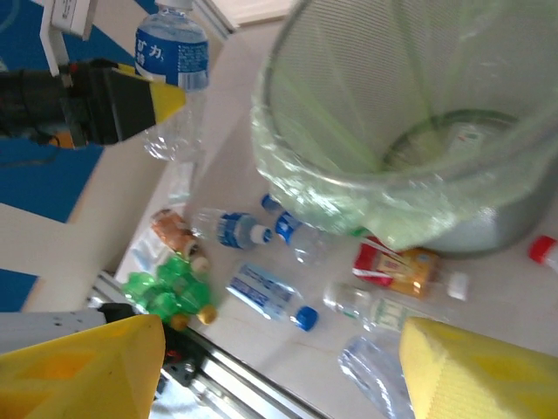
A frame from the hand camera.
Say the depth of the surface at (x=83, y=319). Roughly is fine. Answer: 20 in or so.
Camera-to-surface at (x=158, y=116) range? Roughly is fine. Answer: Somewhere near 12 in.
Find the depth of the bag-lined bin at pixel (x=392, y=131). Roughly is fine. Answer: About 20 in from the camera.
